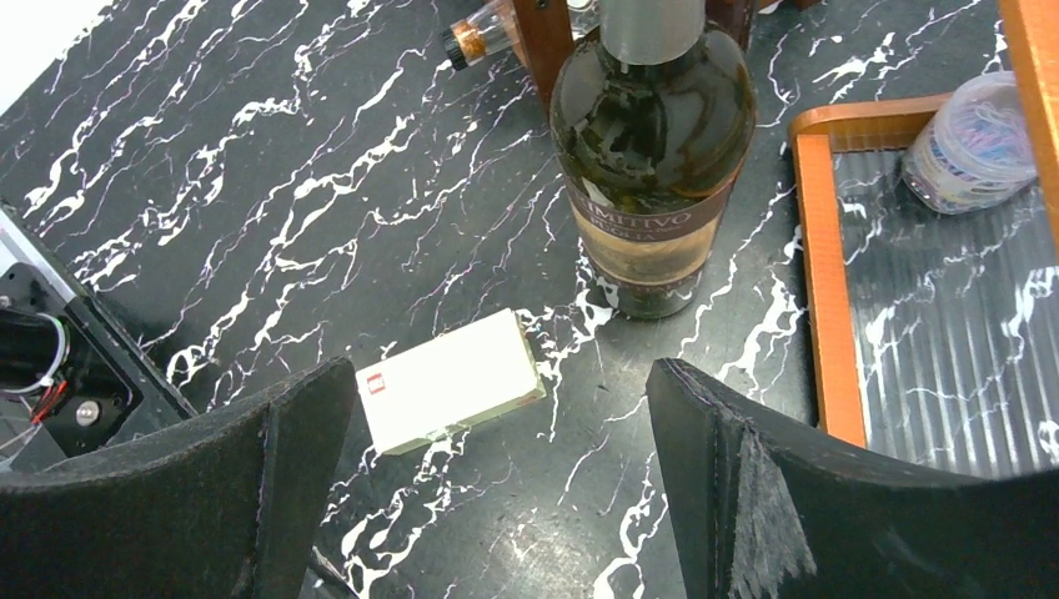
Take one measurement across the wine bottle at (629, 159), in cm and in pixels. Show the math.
Physical span: about 6.4 cm
Opposite edges: (560, 159), (743, 159)
Span in pixels = 743 - 560 = 183 px
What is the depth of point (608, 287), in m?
0.324
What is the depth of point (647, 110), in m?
0.167
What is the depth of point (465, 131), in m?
0.426
